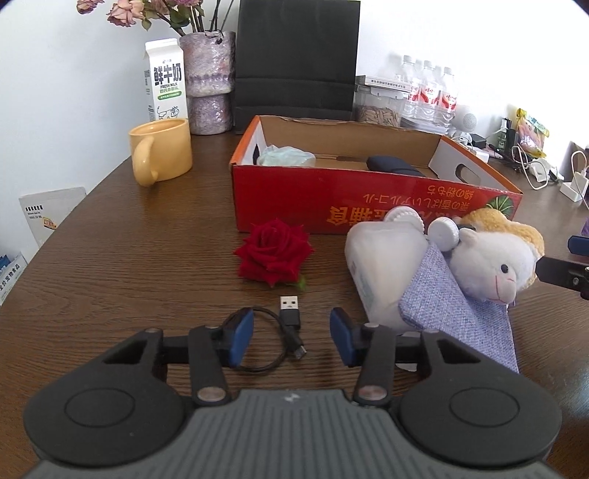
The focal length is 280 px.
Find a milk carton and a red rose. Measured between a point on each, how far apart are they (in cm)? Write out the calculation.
Milk carton: pixel (164, 55), depth ≈ 39.7 cm
Red rose: pixel (272, 253), depth ≈ 19.9 cm
Offset across the image ≈ 44.3 cm
Depth offset = 39.7 − 19.9 = 19.8 cm
Distance = √(offset across the image² + depth offset²) = √(44.3² + 19.8²) = 48.5 cm
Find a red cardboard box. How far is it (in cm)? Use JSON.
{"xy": [328, 196], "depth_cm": 24.0}
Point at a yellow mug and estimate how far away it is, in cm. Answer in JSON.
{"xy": [160, 145], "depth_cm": 33.0}
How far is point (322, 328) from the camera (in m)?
0.182
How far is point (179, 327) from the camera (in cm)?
17.6
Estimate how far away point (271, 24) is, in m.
0.426
